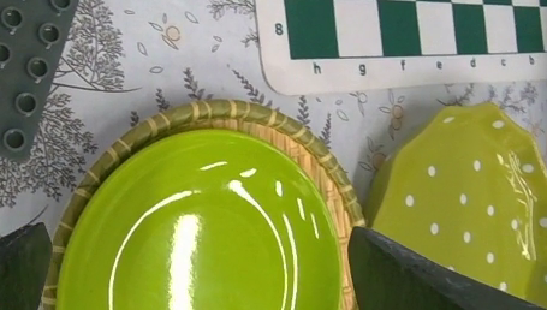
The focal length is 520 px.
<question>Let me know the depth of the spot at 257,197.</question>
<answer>0.260 m from the camera.</answer>
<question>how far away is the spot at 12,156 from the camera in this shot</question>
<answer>About 0.201 m.</answer>
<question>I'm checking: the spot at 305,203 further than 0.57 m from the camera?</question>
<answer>no</answer>
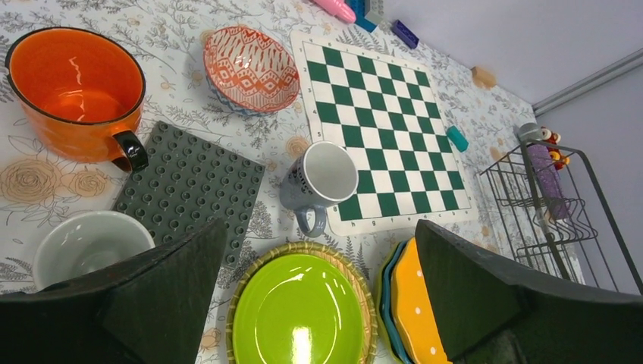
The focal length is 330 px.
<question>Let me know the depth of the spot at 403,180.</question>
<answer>0.529 m from the camera.</answer>
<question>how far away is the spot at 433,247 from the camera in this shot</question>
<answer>About 0.125 m.</answer>
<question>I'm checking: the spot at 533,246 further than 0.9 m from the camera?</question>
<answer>no</answer>
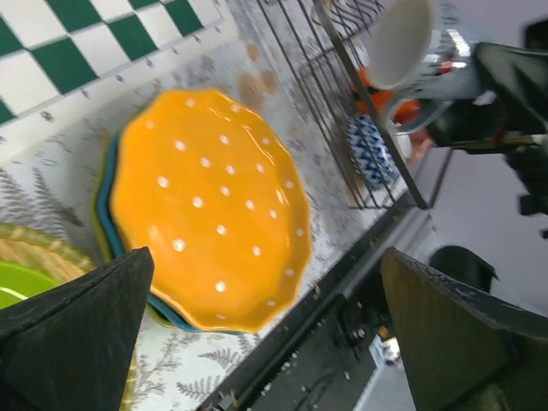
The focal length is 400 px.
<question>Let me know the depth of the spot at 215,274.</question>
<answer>0.303 m from the camera.</answer>
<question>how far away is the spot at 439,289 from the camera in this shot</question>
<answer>About 0.100 m.</answer>
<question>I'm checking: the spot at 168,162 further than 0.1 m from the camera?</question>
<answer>yes</answer>
